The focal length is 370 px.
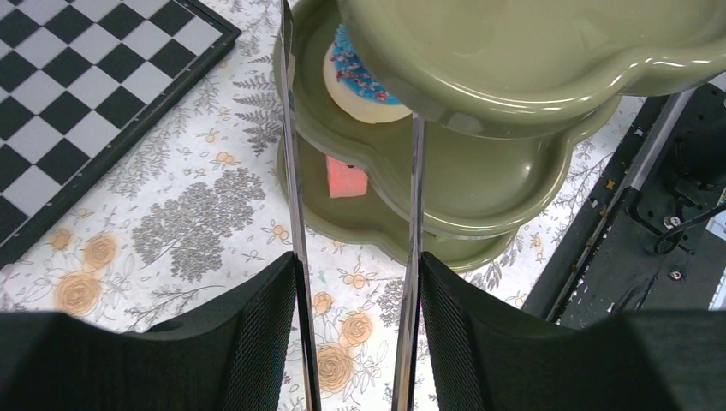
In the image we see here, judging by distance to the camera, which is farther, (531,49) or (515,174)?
(515,174)

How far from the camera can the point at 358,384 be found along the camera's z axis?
12.82 inches

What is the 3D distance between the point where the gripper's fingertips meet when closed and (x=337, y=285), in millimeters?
205

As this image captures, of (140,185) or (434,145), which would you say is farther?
(140,185)

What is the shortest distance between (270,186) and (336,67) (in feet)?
0.57

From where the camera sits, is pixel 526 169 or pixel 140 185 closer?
pixel 526 169

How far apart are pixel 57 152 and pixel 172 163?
9.8 cm

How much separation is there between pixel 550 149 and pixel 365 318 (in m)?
0.21

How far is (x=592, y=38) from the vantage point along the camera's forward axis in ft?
0.45

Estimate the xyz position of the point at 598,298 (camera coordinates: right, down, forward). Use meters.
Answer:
(0.229, 0.087, 0.359)

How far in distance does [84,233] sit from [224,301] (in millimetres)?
339

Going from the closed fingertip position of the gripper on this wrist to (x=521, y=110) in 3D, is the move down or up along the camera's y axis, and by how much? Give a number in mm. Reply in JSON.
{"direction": "up", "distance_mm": 52}

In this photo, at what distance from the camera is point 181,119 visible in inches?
14.87

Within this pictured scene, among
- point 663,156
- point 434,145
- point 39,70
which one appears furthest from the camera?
point 663,156

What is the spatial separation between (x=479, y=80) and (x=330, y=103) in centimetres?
13.0

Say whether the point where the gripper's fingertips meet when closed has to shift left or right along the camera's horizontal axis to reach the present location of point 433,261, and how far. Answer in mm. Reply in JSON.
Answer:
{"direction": "right", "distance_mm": 26}

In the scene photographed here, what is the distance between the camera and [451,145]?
0.24 metres

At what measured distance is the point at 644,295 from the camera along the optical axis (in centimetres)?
36.1

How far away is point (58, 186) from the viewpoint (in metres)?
0.33

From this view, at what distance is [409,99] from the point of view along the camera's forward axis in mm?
128

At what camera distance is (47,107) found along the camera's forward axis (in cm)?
35.0

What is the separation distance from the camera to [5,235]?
1.042 ft

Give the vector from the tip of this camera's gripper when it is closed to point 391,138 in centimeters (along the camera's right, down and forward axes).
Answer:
(2.0, -6.5, 8.9)

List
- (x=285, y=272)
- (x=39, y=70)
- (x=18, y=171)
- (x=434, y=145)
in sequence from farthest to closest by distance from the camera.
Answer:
(x=39, y=70) > (x=18, y=171) > (x=434, y=145) > (x=285, y=272)

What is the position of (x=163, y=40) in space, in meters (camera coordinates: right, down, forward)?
(-0.209, -0.175, 0.377)

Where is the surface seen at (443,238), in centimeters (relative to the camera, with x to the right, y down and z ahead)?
(7.5, 2.8, 35.3)

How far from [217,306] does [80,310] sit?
32.9 centimetres
